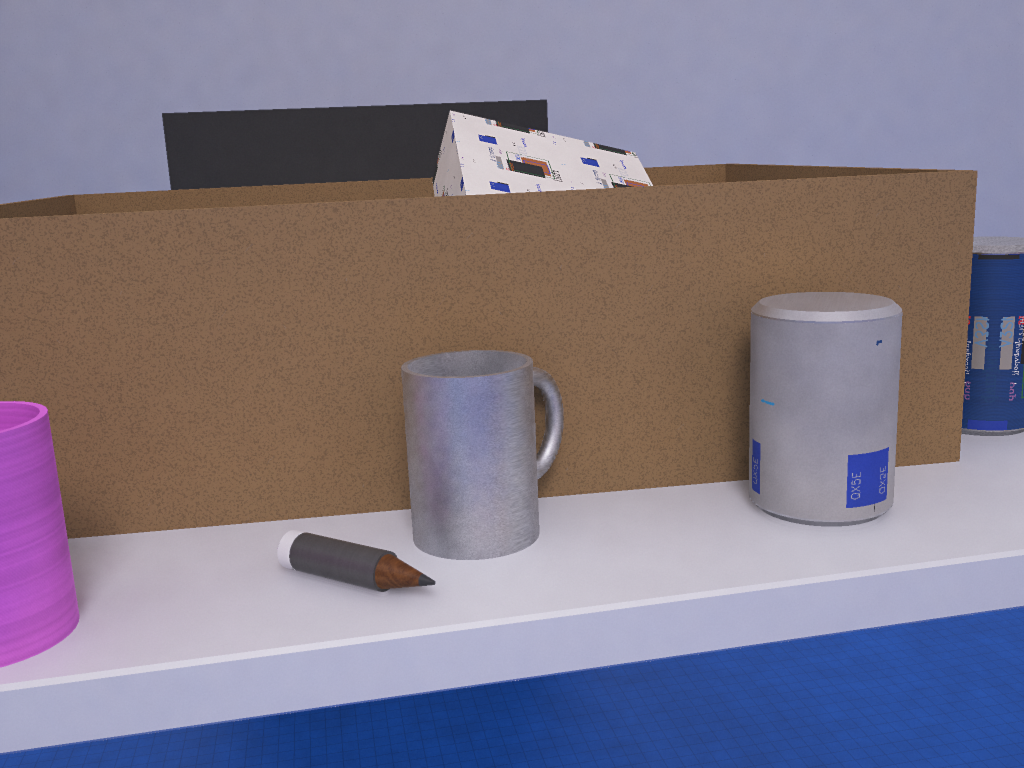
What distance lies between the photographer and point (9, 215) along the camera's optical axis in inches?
28.01

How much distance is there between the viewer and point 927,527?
501 millimetres

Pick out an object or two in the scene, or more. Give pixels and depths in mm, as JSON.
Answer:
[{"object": "marker", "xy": [347, 562], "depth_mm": 454}, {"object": "can", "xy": [824, 406], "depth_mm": 490}]

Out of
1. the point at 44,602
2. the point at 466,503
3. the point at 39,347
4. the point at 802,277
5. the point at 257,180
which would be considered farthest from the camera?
the point at 257,180

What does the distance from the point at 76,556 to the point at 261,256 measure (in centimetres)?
18.0

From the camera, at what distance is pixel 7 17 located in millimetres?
2999

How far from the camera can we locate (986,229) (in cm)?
294.6

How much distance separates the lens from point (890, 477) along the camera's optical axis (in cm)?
51.1

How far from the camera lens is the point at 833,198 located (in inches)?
21.70

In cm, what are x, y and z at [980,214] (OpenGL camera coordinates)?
(137.3, 49.7, -293.8)

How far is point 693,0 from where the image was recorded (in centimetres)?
285.6

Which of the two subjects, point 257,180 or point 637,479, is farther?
point 257,180

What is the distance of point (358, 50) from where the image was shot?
2.951 metres

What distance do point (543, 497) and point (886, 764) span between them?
1.423m

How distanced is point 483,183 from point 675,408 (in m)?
0.230

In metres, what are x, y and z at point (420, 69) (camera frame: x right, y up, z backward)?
(-0.270, 0.926, -2.952)

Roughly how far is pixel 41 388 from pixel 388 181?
44.4 centimetres

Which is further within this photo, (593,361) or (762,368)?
(593,361)
